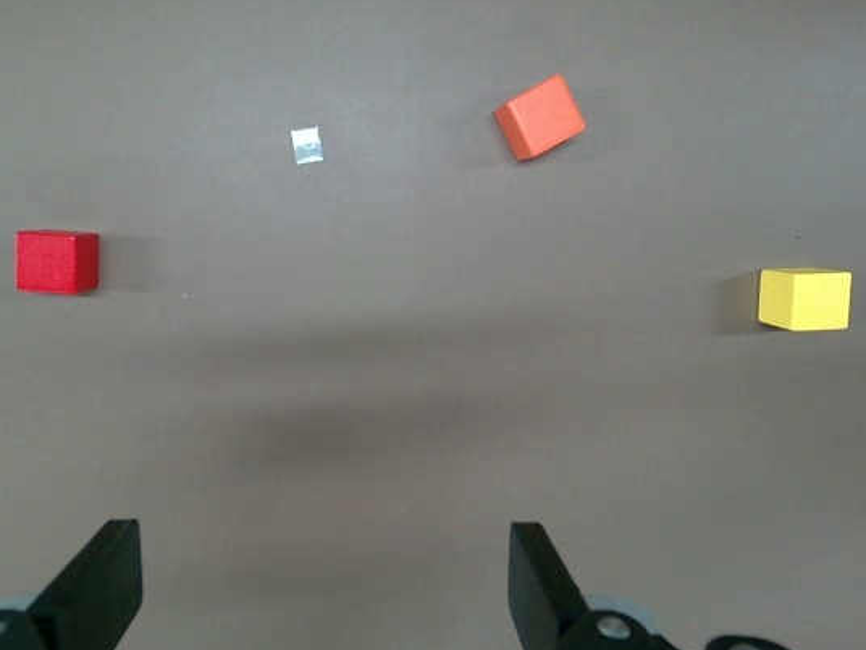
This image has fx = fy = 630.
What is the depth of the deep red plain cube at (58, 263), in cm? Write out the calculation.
Actual size ≈ 5.0 cm
Opposite edges: (58, 232), (58, 293)
Size in pixels = 293 - 232 = 61 px
Distance = focal length × actual size / size in pixels = 630 × 5.0 / 61 = 51.6 cm
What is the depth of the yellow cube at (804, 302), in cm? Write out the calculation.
Actual size ≈ 5.4 cm
Opposite edges: (804, 269), (804, 330)
Size in pixels = 330 - 269 = 61 px
Distance = focal length × actual size / size in pixels = 630 × 5.4 / 61 = 55.8 cm
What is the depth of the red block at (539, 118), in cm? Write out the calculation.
Actual size ≈ 5.8 cm
Opposite edges: (506, 137), (573, 100)
Size in pixels = √((573 - 506)² + (137 - 100)²) = 77 px
Distance = focal length × actual size / size in pixels = 630 × 5.8 / 77 = 47.5 cm
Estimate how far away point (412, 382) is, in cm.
57.0
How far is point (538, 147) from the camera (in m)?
0.503
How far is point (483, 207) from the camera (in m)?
0.550
